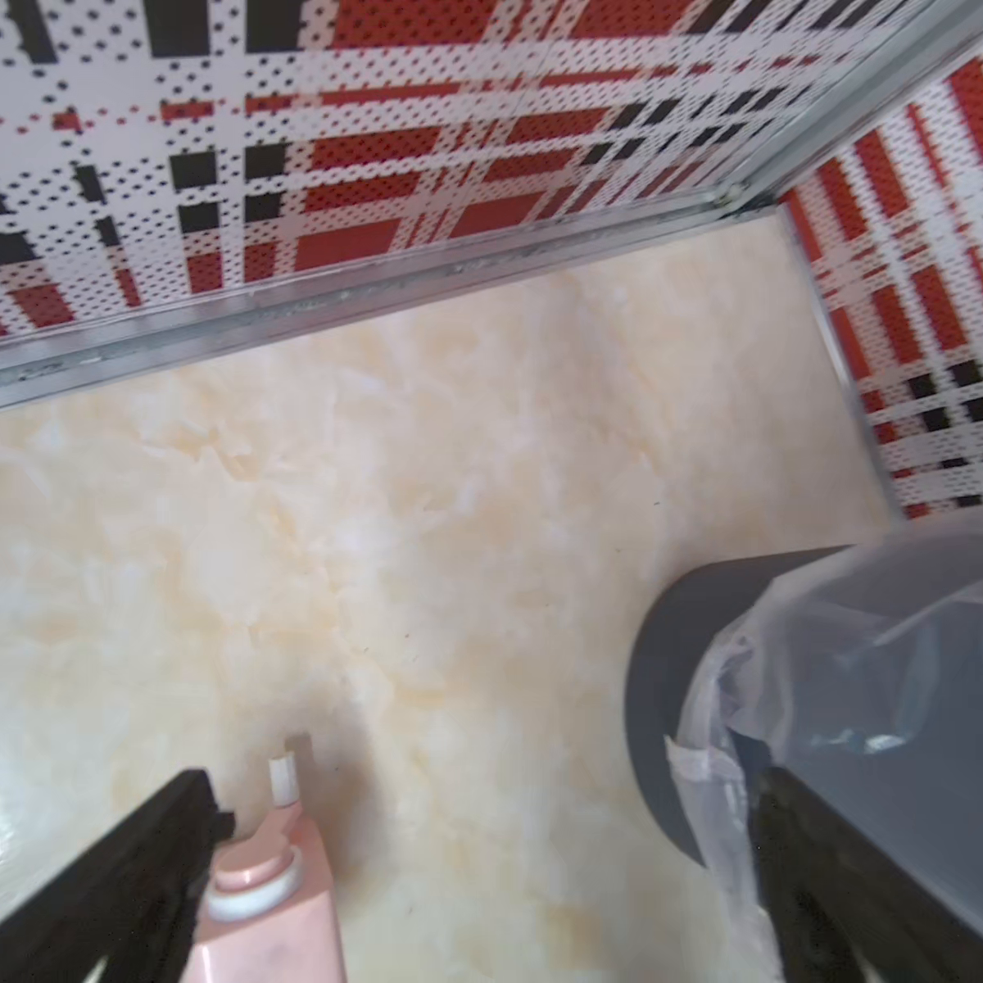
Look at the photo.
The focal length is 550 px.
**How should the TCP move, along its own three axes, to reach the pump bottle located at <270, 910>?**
It's 3.0 in left, 5.2 in down and 2.0 in forward.

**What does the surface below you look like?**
It is a smooth cream and beige surface with a marble-like look.

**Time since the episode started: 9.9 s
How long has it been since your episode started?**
9.9 seconds

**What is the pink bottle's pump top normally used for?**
Dispensing liquid

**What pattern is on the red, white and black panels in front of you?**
Plaid

